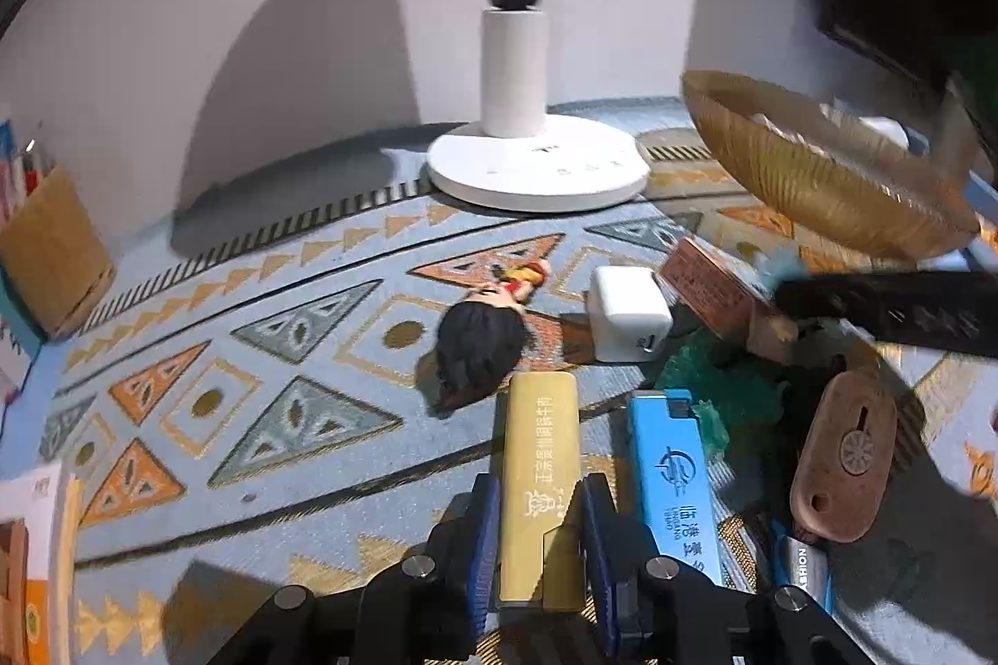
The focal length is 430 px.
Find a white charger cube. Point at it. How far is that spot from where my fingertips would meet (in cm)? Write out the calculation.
Where the fingertips would meet: pixel (536, 488), depth ≈ 13.1 cm
White charger cube: pixel (629, 313), depth ≈ 14.8 cm
Ahead = object depth − fingertip depth = 14.8 − 13.1 = 1.7 cm
Right of the fingertips ≈ 3.3 cm
Down from the fingertips ≈ -5.8 cm
Total distance = √(ahead² + right² + down²) = √(1.7² + 3.3² + (-5.8)²) = 6.9 cm
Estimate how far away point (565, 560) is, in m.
0.11
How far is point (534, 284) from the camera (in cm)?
17.3
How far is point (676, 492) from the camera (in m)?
0.12
